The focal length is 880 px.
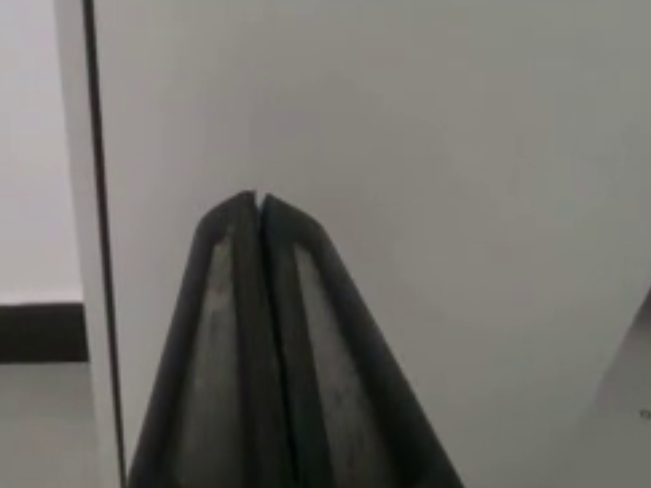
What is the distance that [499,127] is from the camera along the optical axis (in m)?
0.300

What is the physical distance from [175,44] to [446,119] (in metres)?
0.093

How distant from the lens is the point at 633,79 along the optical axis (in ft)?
0.981

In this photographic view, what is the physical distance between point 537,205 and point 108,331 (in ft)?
0.532

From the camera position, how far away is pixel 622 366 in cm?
59.4

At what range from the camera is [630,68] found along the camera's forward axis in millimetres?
296

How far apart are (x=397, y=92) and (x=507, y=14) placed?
3.8cm

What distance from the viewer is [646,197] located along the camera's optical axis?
0.338 metres

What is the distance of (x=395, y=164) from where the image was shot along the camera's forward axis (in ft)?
0.988

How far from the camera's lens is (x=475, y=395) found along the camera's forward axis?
40.2 centimetres

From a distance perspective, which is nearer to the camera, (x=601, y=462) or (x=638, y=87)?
(x=638, y=87)

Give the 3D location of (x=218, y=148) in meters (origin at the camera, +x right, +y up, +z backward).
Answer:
(-0.035, 0.030, -0.280)

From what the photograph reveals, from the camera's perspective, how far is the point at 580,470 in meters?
0.535

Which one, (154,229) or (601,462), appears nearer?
(154,229)

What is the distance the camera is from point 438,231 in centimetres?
32.7

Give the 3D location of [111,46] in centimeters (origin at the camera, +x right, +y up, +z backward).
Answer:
(-6.2, 5.6, -24.6)

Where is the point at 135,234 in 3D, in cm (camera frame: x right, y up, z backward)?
(-6.6, 0.3, -29.5)

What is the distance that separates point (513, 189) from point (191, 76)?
12.4 cm

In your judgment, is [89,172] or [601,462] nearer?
[89,172]

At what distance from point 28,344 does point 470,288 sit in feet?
1.367

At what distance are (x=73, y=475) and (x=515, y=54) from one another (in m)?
0.461
